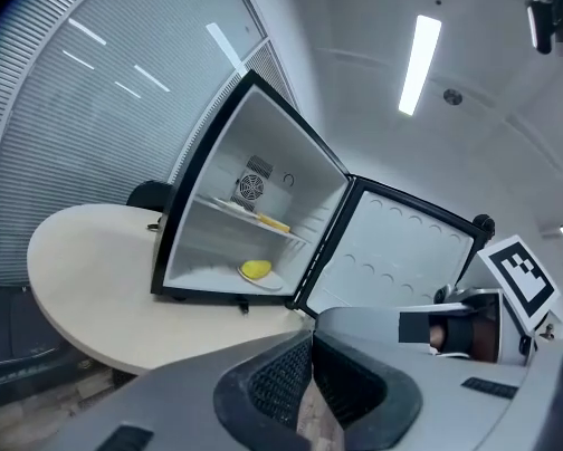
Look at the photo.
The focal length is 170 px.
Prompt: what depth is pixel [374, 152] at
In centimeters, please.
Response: ~285.4cm

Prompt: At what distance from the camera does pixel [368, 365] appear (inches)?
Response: ~2.0in

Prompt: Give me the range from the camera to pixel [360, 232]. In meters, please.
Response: ~0.440m

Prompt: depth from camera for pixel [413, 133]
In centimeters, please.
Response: ~237.9cm

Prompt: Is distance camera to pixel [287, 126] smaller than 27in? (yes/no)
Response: Yes

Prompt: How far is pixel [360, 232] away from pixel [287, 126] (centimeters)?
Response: ~33.0cm

